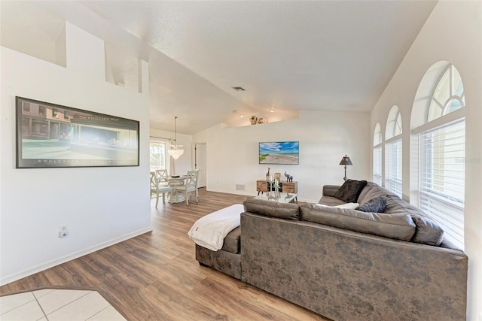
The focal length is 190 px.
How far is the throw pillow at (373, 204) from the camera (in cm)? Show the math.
Opposite edges: (355, 208), (385, 208)
Real size ≈ 29.4 cm
Size in the image = 385 - 355 = 30 px
Distance from the camera = focal length · real size / size in the image = 190 · 29.4 / 30 = 186.2 cm
